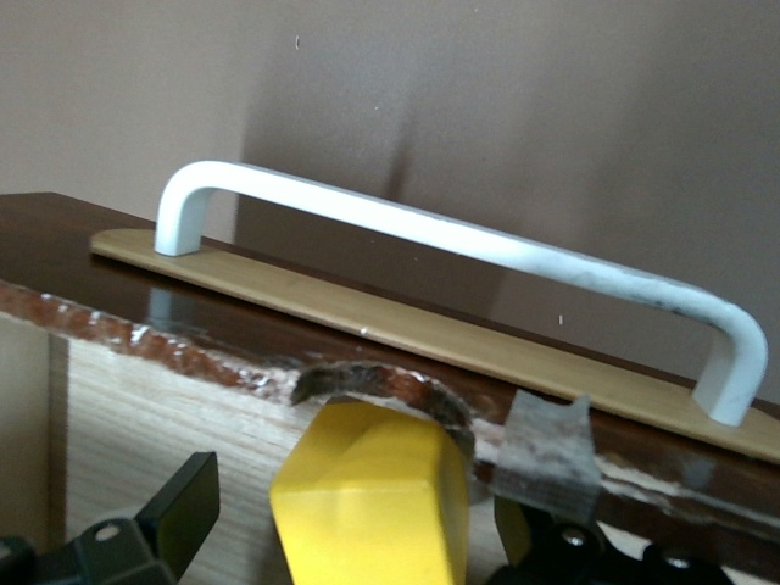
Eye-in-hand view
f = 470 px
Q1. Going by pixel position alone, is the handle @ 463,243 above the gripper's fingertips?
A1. Yep.

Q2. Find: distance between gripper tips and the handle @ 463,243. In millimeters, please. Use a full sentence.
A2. The handle @ 463,243 lies roughly 88 mm from the fingertips.

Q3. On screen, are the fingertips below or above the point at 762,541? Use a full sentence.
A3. The fingertips appear above the point at 762,541 in the photo.

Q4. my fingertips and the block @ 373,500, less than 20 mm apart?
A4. nope

